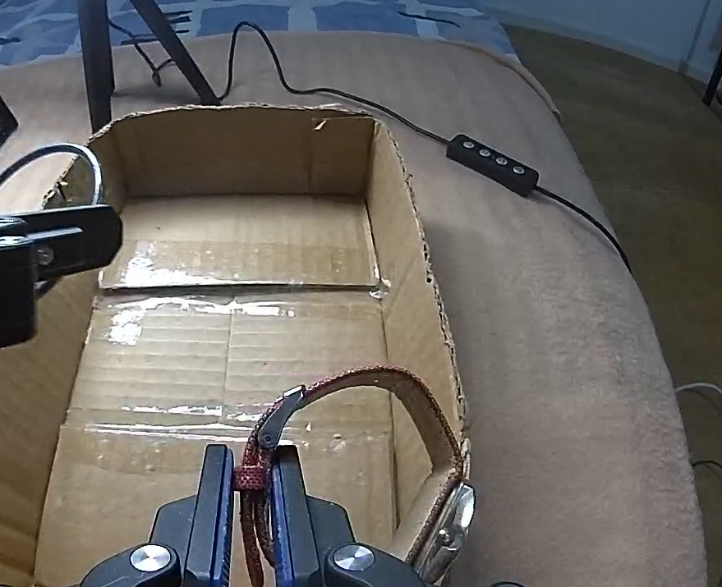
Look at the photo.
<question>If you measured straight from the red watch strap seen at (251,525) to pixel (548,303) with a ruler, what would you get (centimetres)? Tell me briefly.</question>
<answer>The red watch strap seen at (251,525) and pixel (548,303) sit about 22.8 cm from each other.</answer>
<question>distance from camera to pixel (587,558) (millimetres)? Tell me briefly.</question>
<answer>Pixel (587,558) lies at roughly 195 mm from the camera.</answer>
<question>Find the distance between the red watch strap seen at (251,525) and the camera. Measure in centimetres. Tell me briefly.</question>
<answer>The depth of the red watch strap seen at (251,525) is 10.8 cm.</answer>
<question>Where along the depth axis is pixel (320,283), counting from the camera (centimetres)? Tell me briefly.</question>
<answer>Seen from the camera, pixel (320,283) lies at a depth of 26.3 cm.</answer>
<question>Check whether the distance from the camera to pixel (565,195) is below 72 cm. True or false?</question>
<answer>True.</answer>
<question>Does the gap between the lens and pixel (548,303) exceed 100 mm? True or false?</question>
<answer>True.</answer>
